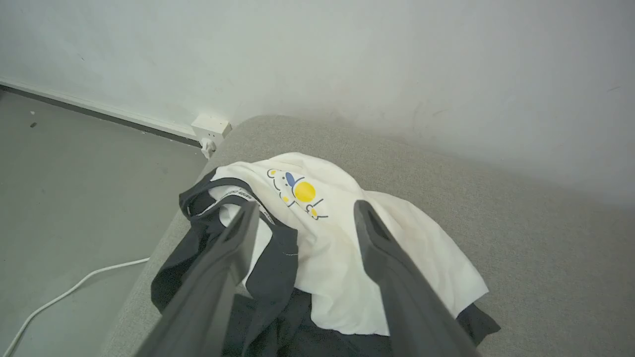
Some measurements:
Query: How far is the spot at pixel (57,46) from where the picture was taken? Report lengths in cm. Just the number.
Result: 65.2
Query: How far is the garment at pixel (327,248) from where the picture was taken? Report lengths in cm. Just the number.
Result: 23.8
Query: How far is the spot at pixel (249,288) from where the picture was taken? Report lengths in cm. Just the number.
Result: 22.0
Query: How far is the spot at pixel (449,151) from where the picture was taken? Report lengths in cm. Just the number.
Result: 50.1
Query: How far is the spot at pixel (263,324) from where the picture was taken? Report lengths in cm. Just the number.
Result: 20.2
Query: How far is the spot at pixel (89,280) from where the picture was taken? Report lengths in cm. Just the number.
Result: 55.1
